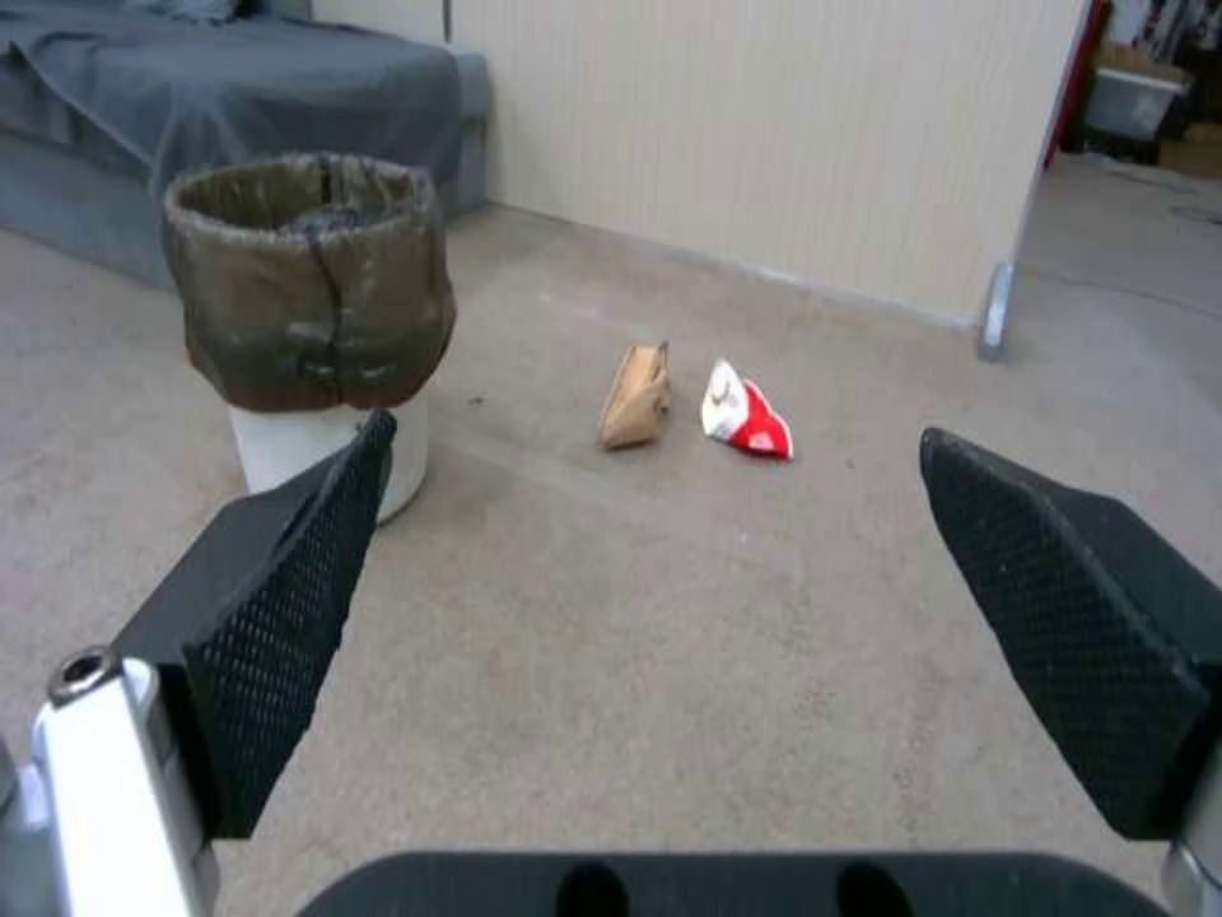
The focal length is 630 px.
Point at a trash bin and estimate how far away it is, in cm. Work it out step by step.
Position in the image: (312, 313)
Endpoints: (188, 357), (453, 320)
Size in pixels = √((453 − 188)² + (357 − 320)²) = 268 px
Real size ≈ 25.4 cm
Distance from the camera = focal length × real size / size in pixels = 630 × 25.4 / 268 = 59.7 cm
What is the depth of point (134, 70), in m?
0.902
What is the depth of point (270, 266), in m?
0.533
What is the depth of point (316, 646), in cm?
9.1
